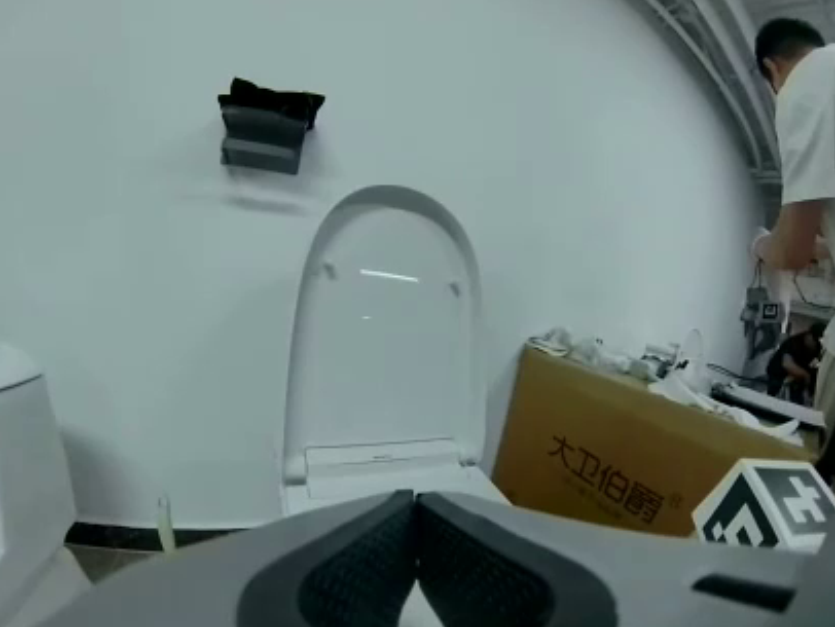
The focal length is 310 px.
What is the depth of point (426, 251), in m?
0.612
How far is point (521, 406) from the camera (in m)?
0.994
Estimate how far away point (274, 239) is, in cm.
63.8
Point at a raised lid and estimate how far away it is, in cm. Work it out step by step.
Location: (383, 327)
Endpoints: (371, 190), (386, 442)
Span in pixels = sqrt((386 - 371)^2 + (442 - 190)^2) = 252 px
Physical span ≈ 48.2 cm
Distance = focal length * physical span / span in pixels = 310 * 48.2 / 252 = 59.3 cm
